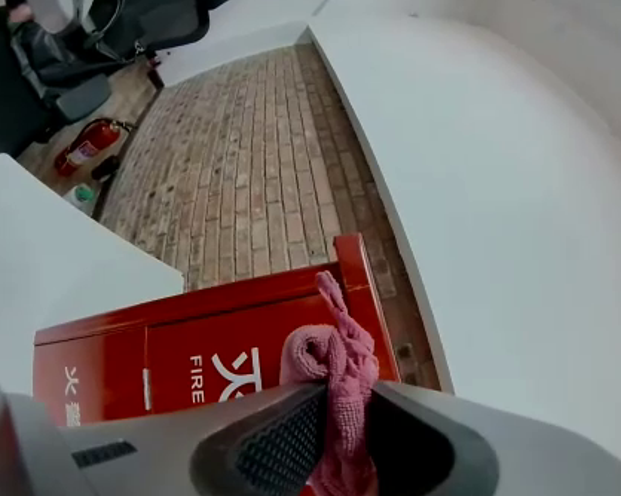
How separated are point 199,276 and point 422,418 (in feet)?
2.547

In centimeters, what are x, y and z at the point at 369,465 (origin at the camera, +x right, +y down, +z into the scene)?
(2.2, 9.6, 7.1)

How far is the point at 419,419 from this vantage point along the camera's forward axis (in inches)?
2.13

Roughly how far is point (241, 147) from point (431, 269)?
93.5 centimetres

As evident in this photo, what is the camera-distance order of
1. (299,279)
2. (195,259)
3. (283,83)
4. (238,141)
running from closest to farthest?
(299,279), (195,259), (238,141), (283,83)

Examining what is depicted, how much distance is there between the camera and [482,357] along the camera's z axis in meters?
0.348

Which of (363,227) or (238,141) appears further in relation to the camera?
(238,141)

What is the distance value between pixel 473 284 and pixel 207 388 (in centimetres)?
52.2

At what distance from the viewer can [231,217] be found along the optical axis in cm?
80.3

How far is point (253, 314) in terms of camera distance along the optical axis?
178 millimetres

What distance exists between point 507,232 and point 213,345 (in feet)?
2.181

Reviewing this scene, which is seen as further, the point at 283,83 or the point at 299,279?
the point at 283,83

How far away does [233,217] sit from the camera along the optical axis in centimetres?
80.1

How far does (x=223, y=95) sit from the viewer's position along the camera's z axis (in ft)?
4.276

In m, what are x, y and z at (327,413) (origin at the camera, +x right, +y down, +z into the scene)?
(0.005, 0.073, 0.084)

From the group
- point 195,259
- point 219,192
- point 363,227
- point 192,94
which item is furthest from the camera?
point 192,94

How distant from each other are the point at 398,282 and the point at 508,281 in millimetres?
288

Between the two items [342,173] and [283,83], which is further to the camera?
[283,83]

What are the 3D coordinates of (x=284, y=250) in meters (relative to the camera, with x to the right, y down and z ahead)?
(-0.081, 0.007, 0.702)

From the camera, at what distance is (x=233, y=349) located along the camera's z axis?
16.7 cm

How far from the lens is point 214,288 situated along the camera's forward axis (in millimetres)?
197

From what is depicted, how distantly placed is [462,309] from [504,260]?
180 millimetres

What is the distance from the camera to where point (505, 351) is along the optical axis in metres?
0.338
